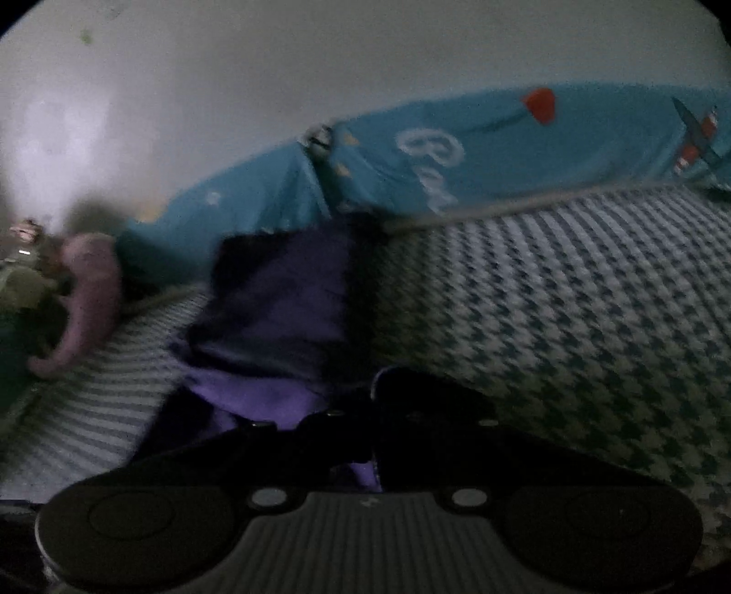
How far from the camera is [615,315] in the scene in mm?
227

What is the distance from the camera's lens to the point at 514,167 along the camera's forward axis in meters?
0.40

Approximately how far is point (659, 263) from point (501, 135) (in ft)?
0.86

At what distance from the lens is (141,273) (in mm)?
593

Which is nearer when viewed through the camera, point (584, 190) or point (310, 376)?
point (310, 376)

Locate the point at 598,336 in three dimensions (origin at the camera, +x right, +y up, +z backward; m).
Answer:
(0.179, -0.015, -0.221)

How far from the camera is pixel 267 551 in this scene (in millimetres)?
41

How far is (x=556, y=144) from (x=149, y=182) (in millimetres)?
766

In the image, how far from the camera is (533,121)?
36.7 centimetres

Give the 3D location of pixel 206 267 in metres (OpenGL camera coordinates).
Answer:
(-0.291, 0.088, -0.557)

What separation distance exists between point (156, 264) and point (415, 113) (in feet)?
1.80

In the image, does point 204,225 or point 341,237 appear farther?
point 204,225

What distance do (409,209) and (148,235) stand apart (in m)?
0.51

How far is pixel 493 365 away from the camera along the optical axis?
0.796ft

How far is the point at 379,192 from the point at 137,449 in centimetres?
42.6

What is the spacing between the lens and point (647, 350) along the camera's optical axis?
192 mm

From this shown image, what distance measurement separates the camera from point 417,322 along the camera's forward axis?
1.000ft

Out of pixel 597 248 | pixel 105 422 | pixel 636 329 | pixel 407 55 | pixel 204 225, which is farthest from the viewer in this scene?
pixel 204 225

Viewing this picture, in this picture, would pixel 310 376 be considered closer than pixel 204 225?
Yes

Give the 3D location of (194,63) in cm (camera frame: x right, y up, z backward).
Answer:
(-31.8, 46.3, -43.0)

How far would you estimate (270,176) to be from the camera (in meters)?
0.48

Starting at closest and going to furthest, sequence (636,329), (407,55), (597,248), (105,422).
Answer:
1. (636,329)
2. (597,248)
3. (105,422)
4. (407,55)

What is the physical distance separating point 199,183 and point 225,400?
444mm
